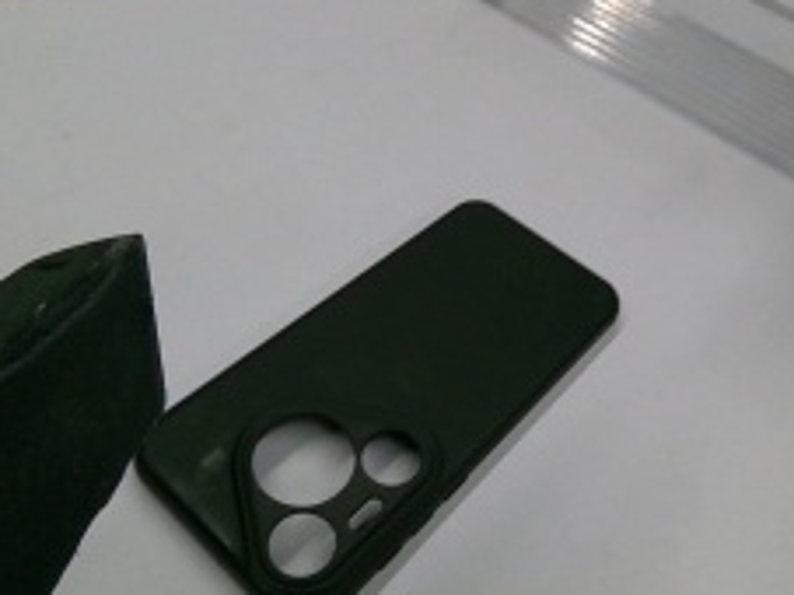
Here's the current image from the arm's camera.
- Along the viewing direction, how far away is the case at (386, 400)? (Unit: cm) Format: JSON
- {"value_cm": 24.1}
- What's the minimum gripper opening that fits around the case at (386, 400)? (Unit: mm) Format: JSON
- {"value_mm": 75}
